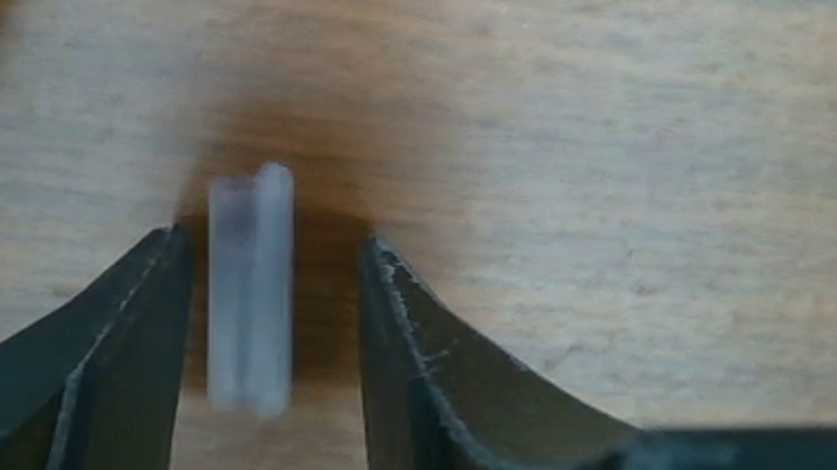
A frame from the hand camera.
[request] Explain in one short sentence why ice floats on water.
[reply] Ice floats because it is less dense than liquid water.
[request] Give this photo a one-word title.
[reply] Poised
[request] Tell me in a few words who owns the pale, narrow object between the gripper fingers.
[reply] Can't tell from the photo.
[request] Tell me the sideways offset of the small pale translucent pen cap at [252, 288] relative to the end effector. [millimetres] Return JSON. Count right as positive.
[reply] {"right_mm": -4}
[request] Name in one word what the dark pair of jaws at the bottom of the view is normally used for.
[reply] Gripping
